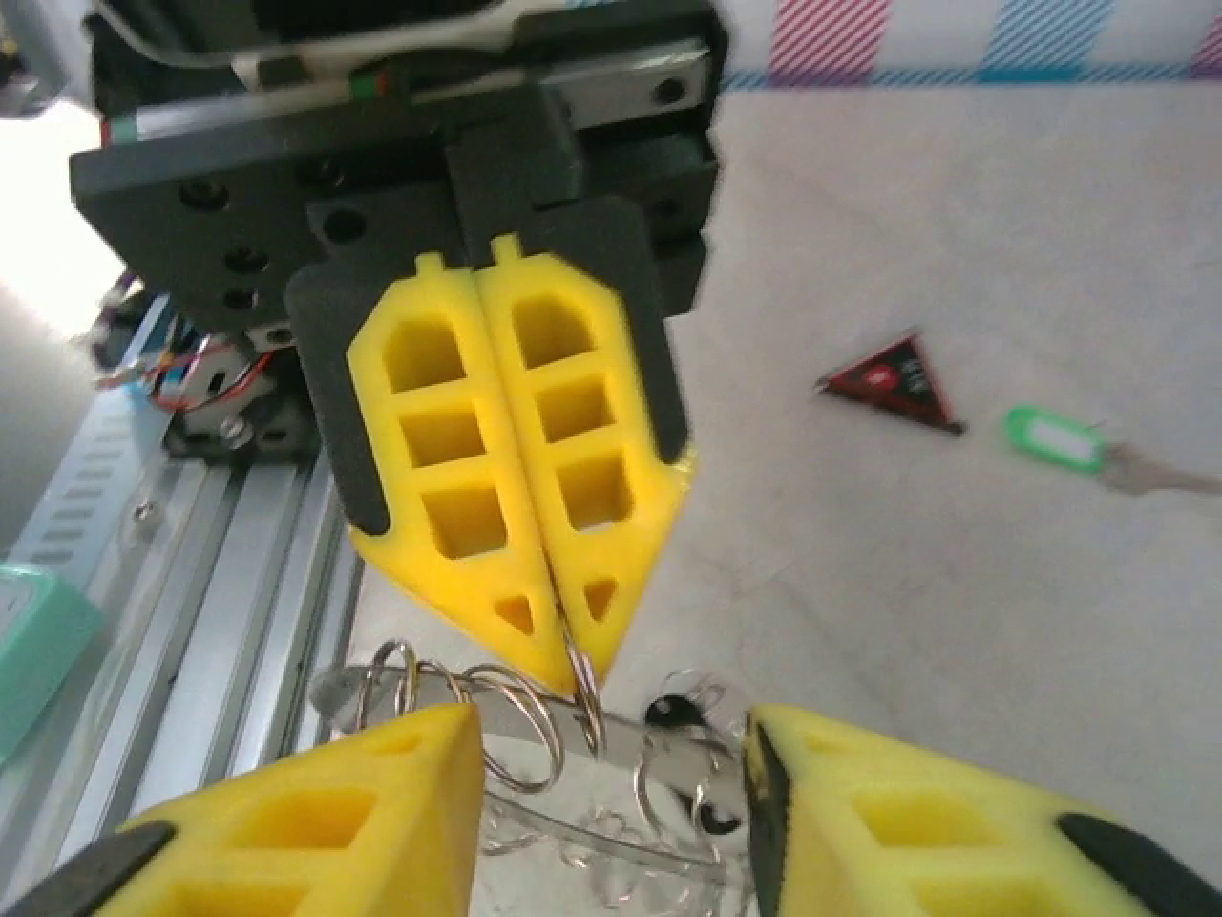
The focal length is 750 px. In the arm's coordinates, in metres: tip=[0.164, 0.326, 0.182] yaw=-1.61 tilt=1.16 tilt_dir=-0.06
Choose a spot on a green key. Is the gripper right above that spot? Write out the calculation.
Green key: pixel (1054, 440)
Spot straight below the gripper: below the image
Gap right in the image ≈ 0.206 m
Gap up in the image ≈ 0.189 m
Image right, in the arm's axes = (cos(yaw), sin(yaw)) = (cos(-1.61), sin(-1.61)) = (-0.039, -0.999)
Image up, in the arm's axes = (-sin(yaw), cos(yaw)) = (0.999, -0.039)
Move = gap right × image right + gap up × image up = 0.206 × (-0.039, -0.999) + 0.189 × (0.999, -0.039) = (0.181, -0.213) m
Goal = tip + move = (0.164, 0.326) + (0.181, -0.213) = (0.345, 0.113) m
Distance to move = √(0.181² + (-0.213)²) = 0.280 m
Lined up (within 0.02 m)? 0.280 ≥ 0.02, so no
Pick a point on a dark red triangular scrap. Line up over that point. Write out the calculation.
Dark red triangular scrap: pixel (896, 379)
Spot straight below the gripper: below the image
Gap right in the image ≈ 0.143 m
Gap up in the image ≈ 0.228 m
Image right, in the arm's axes = (cos(yaw), sin(yaw)) = (cos(-1.61), sin(-1.61)) = (-0.039, -0.999)
Image up, in the arm's axes = (-sin(yaw), cos(yaw)) = (0.999, -0.039)
Move = gap right × image right + gap up × image up = 0.143 × (-0.039, -0.999) + 0.228 × (0.999, -0.039) = (0.222, -0.152) m
Goal = tip + move = (0.164, 0.326) + (0.222, -0.152) = (0.386, 0.174) m
Distance to move = √(0.222² + (-0.152)²) = 0.269 m
Lined up already (within 0.02 m)? 0.269 ≥ 0.02, so no
